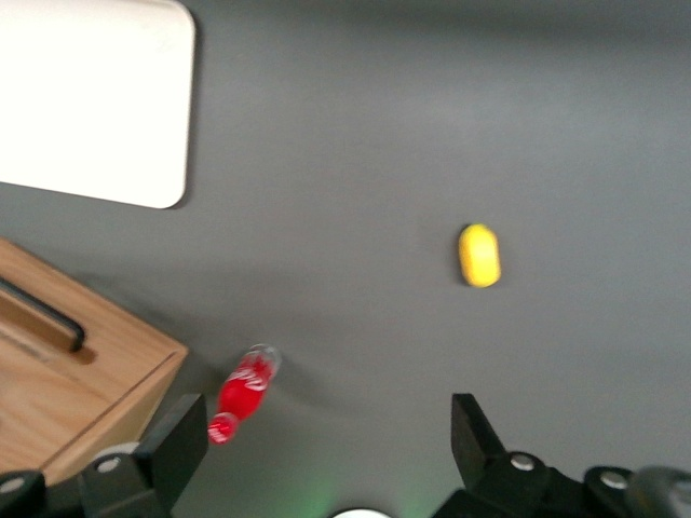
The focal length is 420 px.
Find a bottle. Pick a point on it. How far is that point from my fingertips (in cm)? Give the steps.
Where the fingertips would meet: at (324, 402), depth ≈ 15.5 cm
Bottle: at (243, 391), depth ≈ 52.3 cm
Forward = object depth − fingertip depth = 52.3 − 15.5 = 36.8 cm
Right of the fingertips ≈ -12.5 cm
Down from the fingertips ≈ 11.3 cm
Total distance = √(forward² + right² + down²) = √(36.8² + (-12.5)² + 11.3²) = 40.5 cm
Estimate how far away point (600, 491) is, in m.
0.087
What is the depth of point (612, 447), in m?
0.647
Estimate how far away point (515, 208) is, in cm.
56.5
